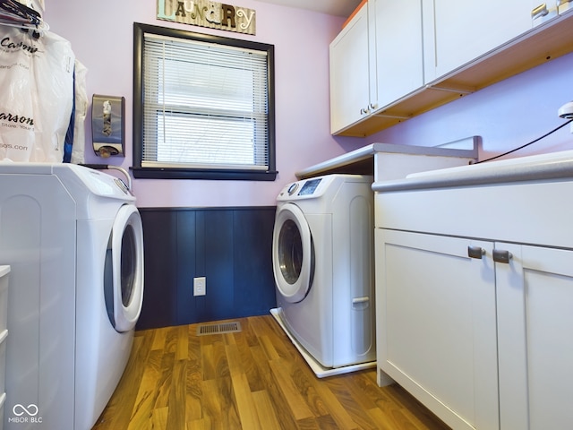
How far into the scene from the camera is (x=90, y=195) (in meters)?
0.90

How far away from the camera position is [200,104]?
195cm

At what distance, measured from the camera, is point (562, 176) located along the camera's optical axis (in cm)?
56

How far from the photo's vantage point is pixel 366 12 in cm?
165

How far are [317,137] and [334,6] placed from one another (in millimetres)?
1019

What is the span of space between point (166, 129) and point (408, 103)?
1.57m

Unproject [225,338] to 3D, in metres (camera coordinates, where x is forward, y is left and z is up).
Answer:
(1.65, 0.38, -0.76)

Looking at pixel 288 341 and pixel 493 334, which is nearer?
pixel 493 334

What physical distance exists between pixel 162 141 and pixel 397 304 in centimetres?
175

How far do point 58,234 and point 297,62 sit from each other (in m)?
1.98

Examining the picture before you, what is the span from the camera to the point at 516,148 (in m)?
1.16

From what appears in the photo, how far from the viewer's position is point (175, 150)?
188cm

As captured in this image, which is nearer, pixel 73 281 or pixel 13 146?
pixel 73 281

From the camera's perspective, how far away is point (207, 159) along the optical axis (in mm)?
1943

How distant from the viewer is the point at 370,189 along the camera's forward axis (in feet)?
4.41

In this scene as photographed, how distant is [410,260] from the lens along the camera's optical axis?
0.97m

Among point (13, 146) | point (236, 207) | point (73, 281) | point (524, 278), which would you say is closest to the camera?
point (524, 278)

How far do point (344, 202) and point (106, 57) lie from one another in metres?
1.79

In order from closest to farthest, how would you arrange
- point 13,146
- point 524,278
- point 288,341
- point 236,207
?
point 524,278
point 13,146
point 288,341
point 236,207

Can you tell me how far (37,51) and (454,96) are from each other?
196cm

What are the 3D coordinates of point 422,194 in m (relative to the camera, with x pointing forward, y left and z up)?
(0.91, -0.46, 0.07)

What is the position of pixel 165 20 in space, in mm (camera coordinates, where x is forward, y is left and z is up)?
(1850, 836, 1342)

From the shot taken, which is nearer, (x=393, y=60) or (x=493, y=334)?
(x=493, y=334)
